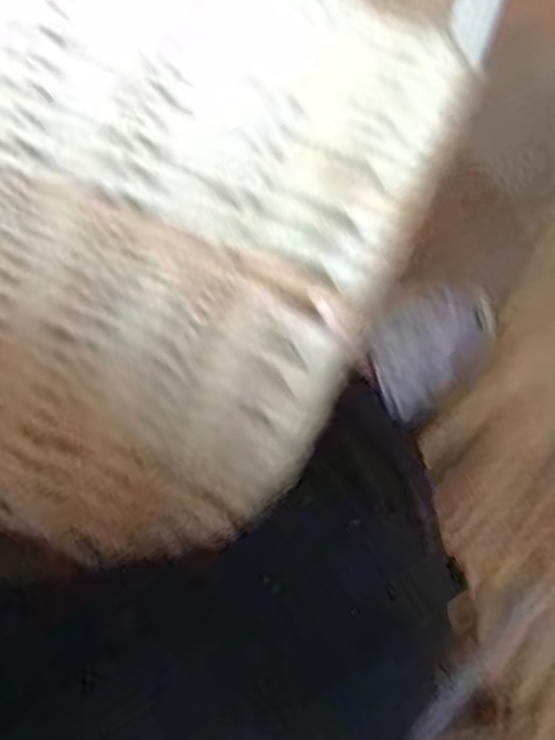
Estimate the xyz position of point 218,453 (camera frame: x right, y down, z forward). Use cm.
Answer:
(-2.8, 3.9, 39.9)

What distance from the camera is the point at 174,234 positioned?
35.2cm

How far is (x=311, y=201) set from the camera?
322 mm

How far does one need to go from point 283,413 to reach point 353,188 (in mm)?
108

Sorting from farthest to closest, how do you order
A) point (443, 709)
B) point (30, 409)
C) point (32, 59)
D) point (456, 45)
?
point (443, 709) → point (30, 409) → point (32, 59) → point (456, 45)

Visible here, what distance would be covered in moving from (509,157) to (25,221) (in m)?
0.676

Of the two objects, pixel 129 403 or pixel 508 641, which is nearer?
pixel 129 403

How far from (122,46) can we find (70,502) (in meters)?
0.235

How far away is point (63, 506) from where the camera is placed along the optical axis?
1.447ft

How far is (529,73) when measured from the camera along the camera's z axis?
0.945 m

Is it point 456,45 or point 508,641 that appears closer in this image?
point 456,45

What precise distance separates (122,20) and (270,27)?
2.39 inches

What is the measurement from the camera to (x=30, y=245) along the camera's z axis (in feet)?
1.234

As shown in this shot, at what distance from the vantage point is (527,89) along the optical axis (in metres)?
0.936

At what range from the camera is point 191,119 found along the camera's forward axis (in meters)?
0.327

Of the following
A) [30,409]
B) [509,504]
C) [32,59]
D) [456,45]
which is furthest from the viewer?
[509,504]

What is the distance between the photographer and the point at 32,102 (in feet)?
1.121

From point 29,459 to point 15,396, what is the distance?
0.036 meters

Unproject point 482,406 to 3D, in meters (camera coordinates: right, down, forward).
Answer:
(0.183, 0.031, 0.734)

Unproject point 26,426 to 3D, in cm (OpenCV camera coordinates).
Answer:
(-12.7, 2.8, 42.5)

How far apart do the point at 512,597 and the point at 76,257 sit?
0.482m

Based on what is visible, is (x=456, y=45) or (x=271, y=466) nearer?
(x=456, y=45)

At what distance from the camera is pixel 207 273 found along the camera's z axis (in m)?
0.354
